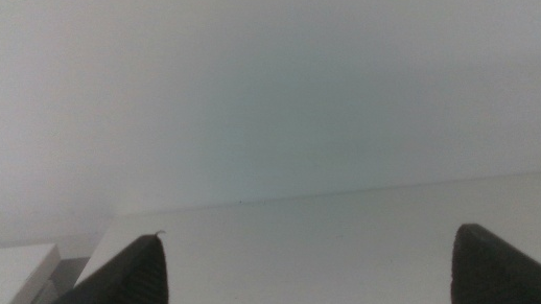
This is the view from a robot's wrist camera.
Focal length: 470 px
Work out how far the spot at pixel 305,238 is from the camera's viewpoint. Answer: Roughly 22.0 inches.
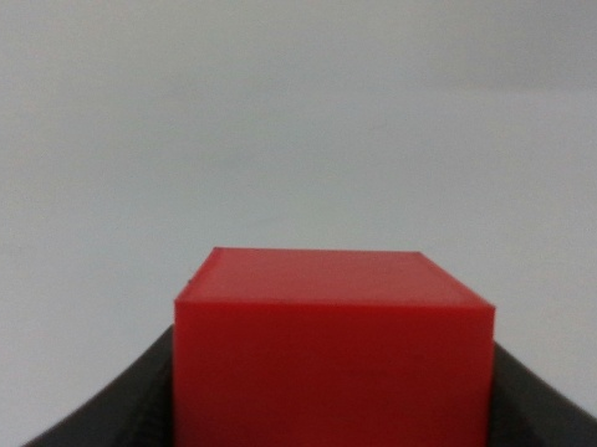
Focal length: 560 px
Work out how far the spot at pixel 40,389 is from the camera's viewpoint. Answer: Roughly 9.7 inches.
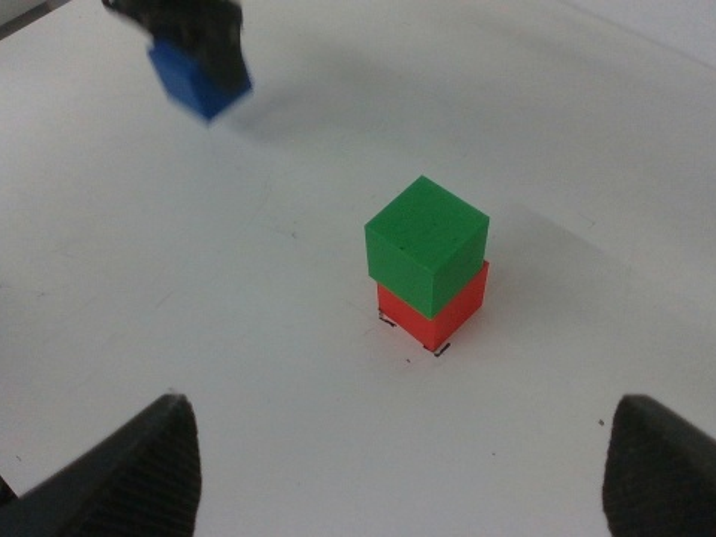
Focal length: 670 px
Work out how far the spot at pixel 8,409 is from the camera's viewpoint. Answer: Roughly 17.4 inches.
